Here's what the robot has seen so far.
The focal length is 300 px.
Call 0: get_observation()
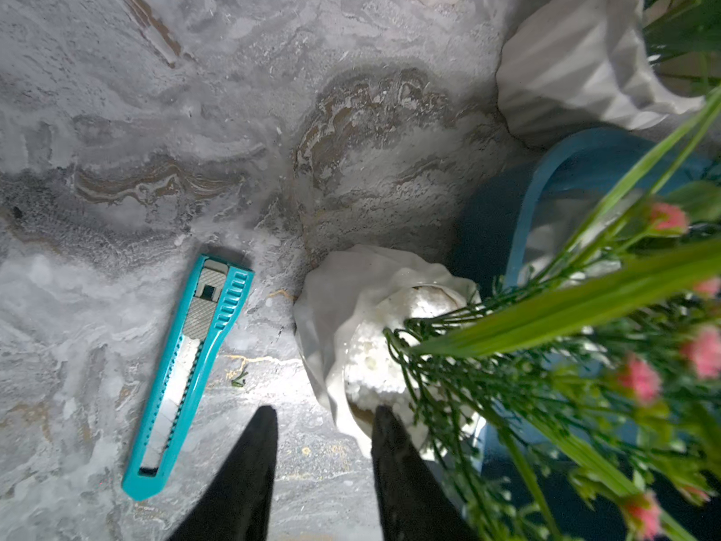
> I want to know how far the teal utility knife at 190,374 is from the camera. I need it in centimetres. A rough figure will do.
17
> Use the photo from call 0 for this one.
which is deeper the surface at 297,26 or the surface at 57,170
surface at 297,26
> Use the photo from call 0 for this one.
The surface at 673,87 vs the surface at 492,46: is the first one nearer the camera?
yes
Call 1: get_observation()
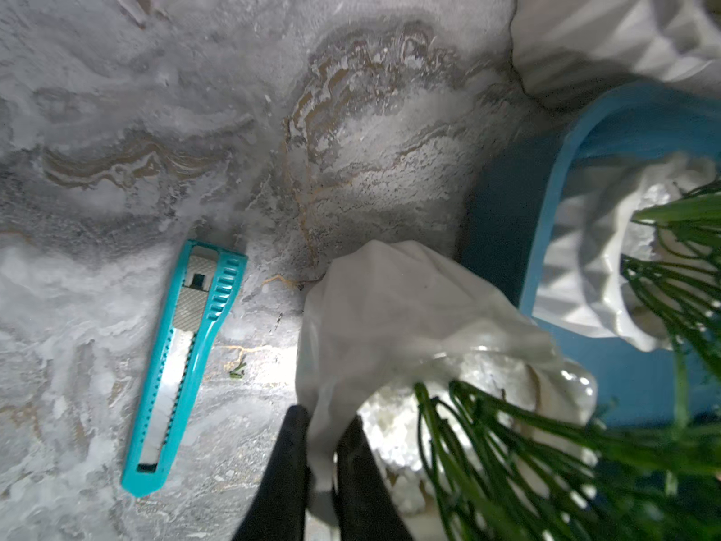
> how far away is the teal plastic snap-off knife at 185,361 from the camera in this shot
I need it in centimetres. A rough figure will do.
16
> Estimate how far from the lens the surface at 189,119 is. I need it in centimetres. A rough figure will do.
14
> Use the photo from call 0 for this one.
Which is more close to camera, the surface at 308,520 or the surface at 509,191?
surface at 509,191
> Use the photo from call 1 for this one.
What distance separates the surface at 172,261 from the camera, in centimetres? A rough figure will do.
15
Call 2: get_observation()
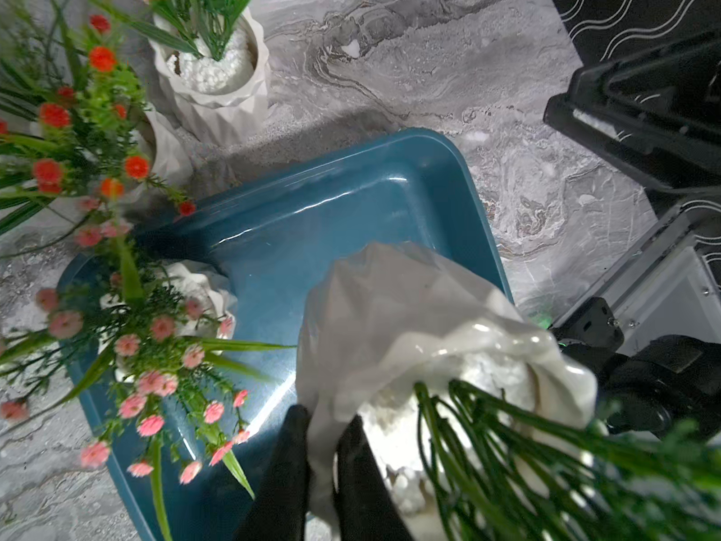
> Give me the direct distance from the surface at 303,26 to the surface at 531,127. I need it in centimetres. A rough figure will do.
31
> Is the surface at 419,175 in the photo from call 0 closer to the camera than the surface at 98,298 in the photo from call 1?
no
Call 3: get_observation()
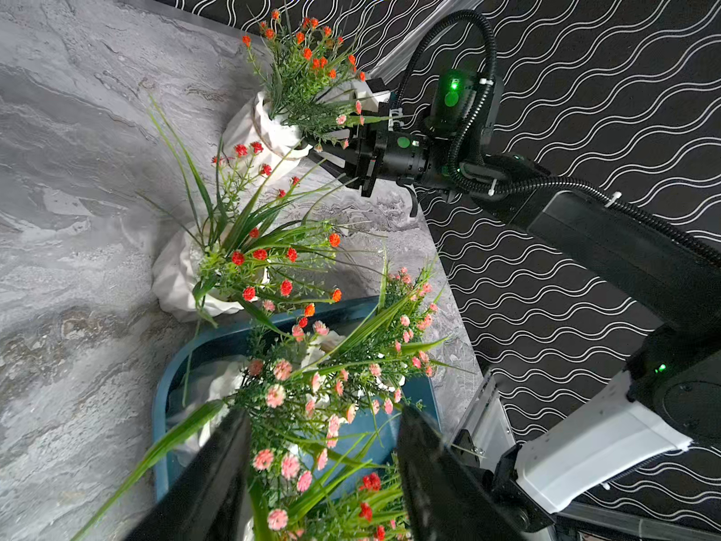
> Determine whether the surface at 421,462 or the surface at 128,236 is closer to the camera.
surface at 421,462
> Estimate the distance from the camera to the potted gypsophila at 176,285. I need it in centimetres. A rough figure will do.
24
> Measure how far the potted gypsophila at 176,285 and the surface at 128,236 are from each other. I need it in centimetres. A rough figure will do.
8
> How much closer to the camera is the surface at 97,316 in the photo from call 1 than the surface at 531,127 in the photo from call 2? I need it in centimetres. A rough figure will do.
27
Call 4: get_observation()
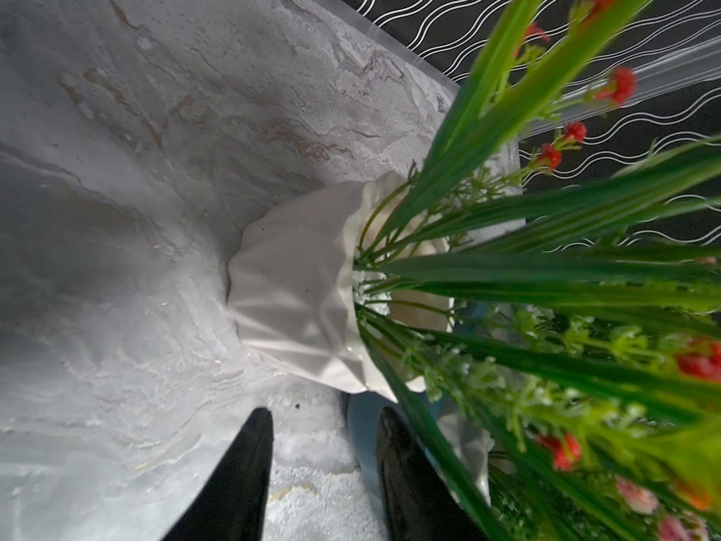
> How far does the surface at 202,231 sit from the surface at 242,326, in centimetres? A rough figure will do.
5
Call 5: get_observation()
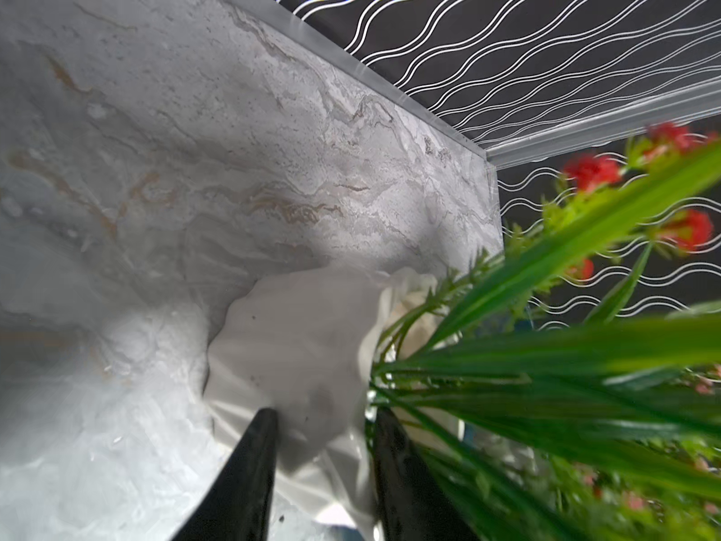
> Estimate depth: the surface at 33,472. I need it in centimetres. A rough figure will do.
8
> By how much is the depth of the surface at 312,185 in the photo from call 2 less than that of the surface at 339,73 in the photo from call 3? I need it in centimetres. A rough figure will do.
4
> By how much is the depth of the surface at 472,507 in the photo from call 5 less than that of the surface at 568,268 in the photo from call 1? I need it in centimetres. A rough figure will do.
7
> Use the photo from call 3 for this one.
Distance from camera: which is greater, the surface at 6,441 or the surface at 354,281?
surface at 354,281
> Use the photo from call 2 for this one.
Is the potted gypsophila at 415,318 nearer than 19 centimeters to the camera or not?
yes
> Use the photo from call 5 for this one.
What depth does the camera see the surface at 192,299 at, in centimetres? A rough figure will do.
12
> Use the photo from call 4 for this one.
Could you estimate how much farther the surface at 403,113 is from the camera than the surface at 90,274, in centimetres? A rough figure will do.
17
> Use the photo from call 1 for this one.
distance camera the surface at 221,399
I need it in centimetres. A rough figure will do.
18
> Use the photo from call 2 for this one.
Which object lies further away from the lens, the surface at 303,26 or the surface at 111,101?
surface at 303,26
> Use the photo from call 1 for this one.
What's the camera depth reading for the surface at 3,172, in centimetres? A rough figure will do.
12
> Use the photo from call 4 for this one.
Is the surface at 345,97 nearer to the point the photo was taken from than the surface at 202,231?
no
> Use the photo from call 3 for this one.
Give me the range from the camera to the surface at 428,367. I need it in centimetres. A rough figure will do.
31
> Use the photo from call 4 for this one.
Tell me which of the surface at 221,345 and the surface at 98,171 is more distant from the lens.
surface at 221,345
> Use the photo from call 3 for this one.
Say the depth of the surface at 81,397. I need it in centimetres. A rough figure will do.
21
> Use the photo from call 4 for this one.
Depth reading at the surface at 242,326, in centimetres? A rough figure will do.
14
